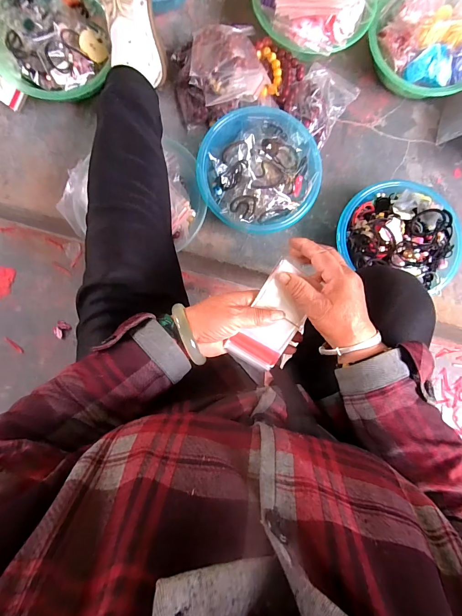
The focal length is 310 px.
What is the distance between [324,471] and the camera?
0.707ft

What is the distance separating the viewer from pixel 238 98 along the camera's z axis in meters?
0.592

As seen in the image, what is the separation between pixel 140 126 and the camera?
49.3 cm

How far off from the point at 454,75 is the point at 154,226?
25.41 inches

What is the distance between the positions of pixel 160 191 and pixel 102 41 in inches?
14.08

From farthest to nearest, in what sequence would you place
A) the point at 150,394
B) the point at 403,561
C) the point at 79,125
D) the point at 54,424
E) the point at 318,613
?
the point at 79,125, the point at 150,394, the point at 54,424, the point at 403,561, the point at 318,613

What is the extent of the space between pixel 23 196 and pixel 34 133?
13.1 cm

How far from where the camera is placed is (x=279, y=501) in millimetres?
189

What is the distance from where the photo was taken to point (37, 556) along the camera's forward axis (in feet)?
0.496

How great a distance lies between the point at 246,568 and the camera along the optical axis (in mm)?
141

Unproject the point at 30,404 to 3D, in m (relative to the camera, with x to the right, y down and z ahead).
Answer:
(-0.189, 0.091, 0.290)

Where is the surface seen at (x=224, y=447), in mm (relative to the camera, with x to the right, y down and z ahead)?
(-4, 100, 221)

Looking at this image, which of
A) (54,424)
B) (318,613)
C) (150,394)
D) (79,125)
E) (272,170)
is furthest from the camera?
(79,125)

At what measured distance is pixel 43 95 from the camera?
0.588 m

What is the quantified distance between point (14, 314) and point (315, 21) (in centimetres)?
92.3

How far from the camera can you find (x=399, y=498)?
21.2 cm

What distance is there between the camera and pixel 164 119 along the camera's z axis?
63.1cm

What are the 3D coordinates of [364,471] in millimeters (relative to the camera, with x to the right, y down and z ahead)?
(98, 121, 227)

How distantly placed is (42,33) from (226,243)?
1.656 ft

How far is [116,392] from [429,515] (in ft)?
0.887

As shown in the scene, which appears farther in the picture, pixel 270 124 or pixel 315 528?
pixel 270 124

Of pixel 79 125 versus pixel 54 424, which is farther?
pixel 79 125

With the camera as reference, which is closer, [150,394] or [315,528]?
[315,528]
